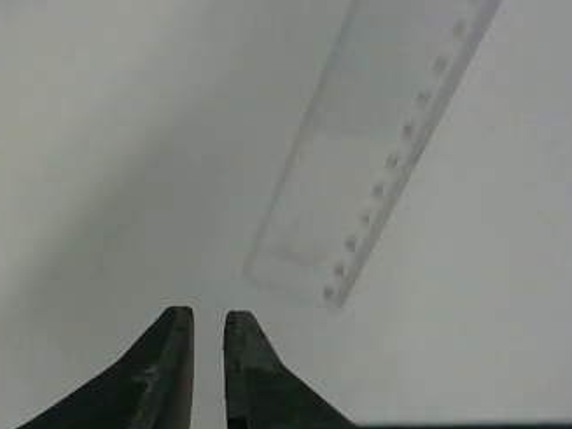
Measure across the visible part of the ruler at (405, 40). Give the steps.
Physical size ≈ 3.3 cm
Edge pixels: (350, 12), (464, 70)
Size in pixels = √((464 - 350)² + (70 - 12)²) = 128 px
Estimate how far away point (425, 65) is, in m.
0.177
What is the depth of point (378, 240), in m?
0.206
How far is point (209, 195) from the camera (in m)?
0.212
